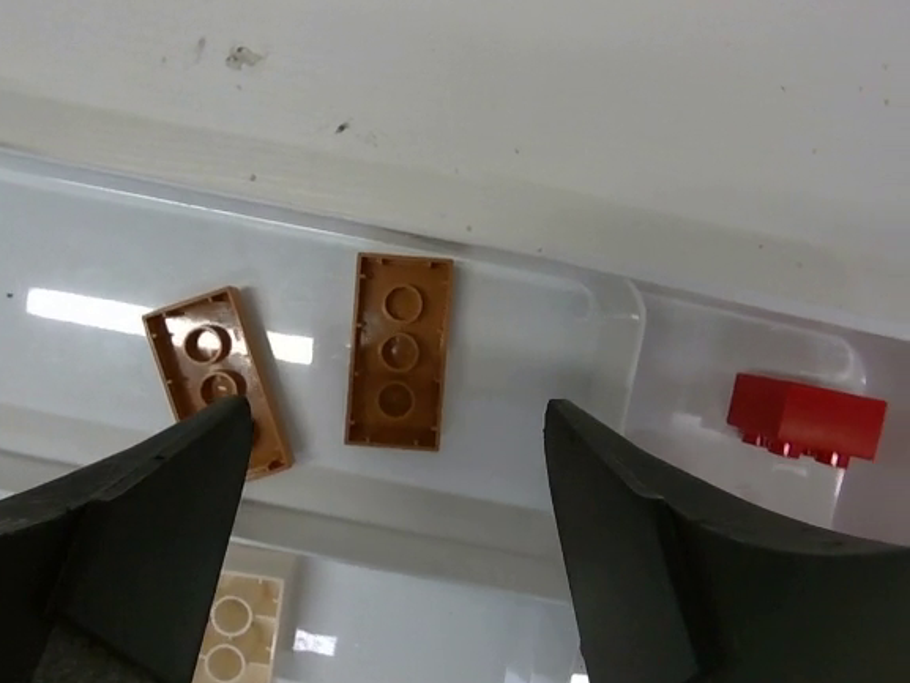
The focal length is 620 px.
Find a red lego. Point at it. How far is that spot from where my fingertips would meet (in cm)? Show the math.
Where the fingertips would meet: at (395, 412), depth ≈ 14.9 cm
Red lego: at (789, 417), depth ≈ 18.9 cm
Forward = object depth - fingertip depth = 18.9 - 14.9 = 4.0 cm
Right of the fingertips ≈ 12.0 cm
Down from the fingertips ≈ 0.7 cm
Total distance = √(forward² + right² + down²) = √(4.0² + 12.0² + 0.7²) = 12.7 cm
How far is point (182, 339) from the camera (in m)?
0.206
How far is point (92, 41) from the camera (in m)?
0.217
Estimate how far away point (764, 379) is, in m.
0.202
